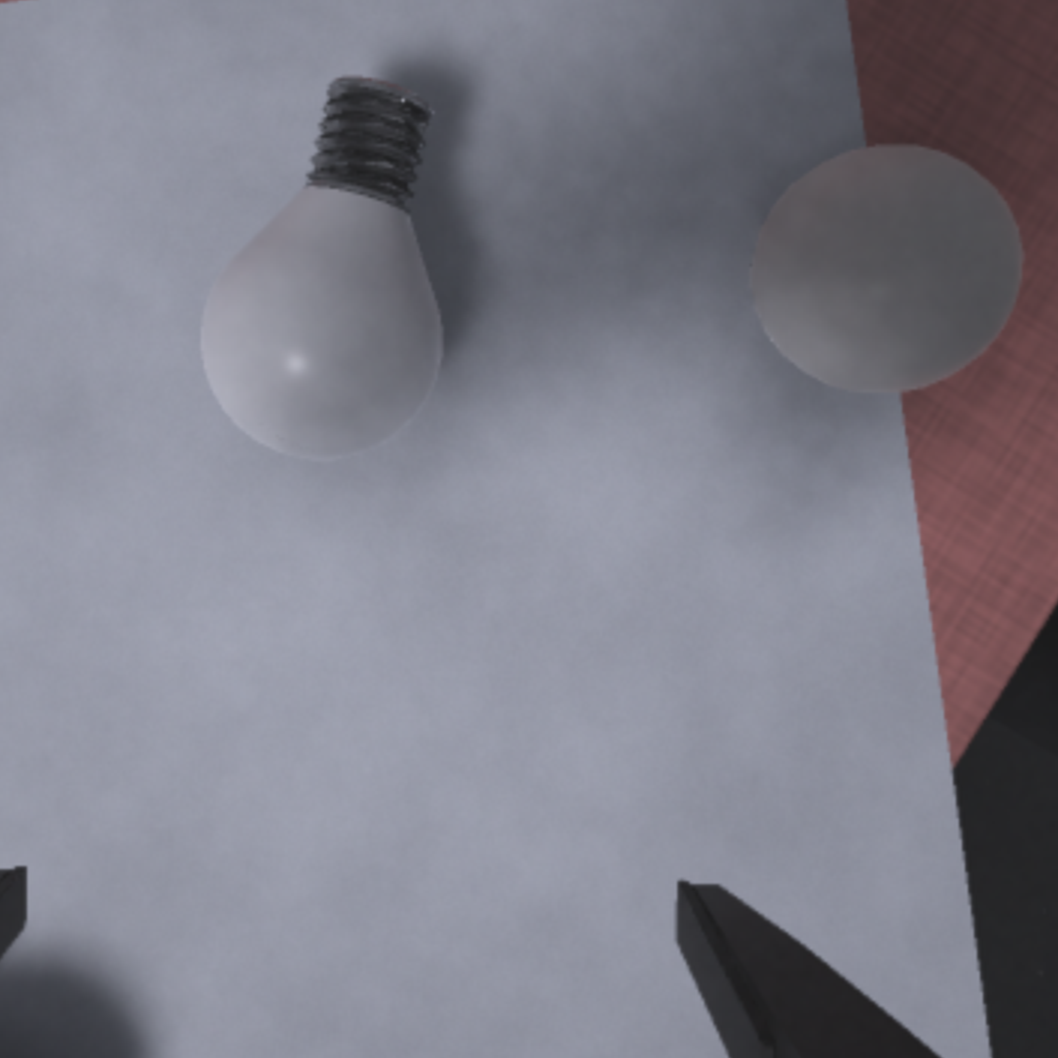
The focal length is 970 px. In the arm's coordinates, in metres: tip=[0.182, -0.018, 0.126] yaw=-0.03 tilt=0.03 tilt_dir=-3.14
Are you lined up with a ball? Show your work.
Ball: pixel (885, 268)
Going straight down, the gripper lands at: (400, 678)
Offset right in the picture ~ 0.100 m
Offset up in the picture ~ 0.103 m
Picture right, in the arm's axes = (cos(yaw), sin(yaw)) = (cos(-0.03), sin(-0.03)) = (1.000, -0.030)
Picture up, in the arm's axes = (-sin(yaw), cos(yaw)) = (0.030, 1.000)
Move = offset right * picture right + offset up * picture up = 0.100 * (1.000, -0.030) + 0.103 * (0.030, 1.000) = (0.103, 0.100) m
New position = tip + move = (0.182, -0.018) + (0.103, 0.100) = (0.285, 0.082) m
Distance to move = sqrt(0.103**2 + 0.100**2) = 0.144 m
Lined up (within 0.02 m)? 0.144 >= 0.02, so no
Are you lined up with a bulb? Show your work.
Bulb: pixel (334, 292)
Going straight down, the gripper lands at: (400, 678)
Offset right in the picture ~ -0.013 m
Offset up in the picture ~ 0.096 m
Picture right, in the arm's axes = (cos(yaw), sin(yaw)) = (cos(-0.03), sin(-0.03)) = (1.000, -0.030)
Picture up, in the arm's axes = (-sin(yaw), cos(yaw)) = (0.030, 1.000)
Move = offset right * picture right + offset up * picture up = -0.013 * (1.000, -0.030) + 0.096 * (0.030, 1.000) = (-0.010, 0.096) m
New position = tip + move = (0.182, -0.018) + (-0.010, 0.096) = (0.172, 0.078) m
Distance to move = sqrt((-0.010)**2 + 0.096**2) = 0.097 m
Lined up (within 0.02 m)? 0.097 >= 0.02, so no
